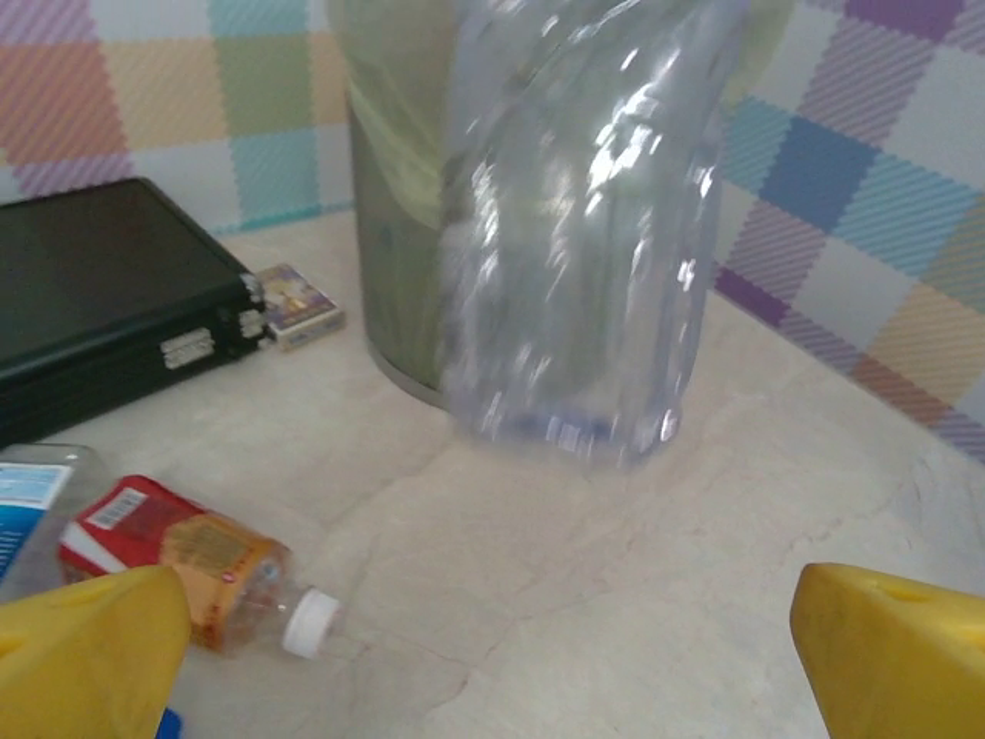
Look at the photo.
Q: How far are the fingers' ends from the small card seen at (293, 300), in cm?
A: Approximately 44.3 centimeters.
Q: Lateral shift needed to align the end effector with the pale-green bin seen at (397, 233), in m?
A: Left by 0.052 meters.
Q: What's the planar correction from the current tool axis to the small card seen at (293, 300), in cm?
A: Left by 15.6 centimeters; down by 9.3 centimeters.
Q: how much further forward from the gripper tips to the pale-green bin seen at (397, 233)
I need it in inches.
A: Approximately 11.8 inches.
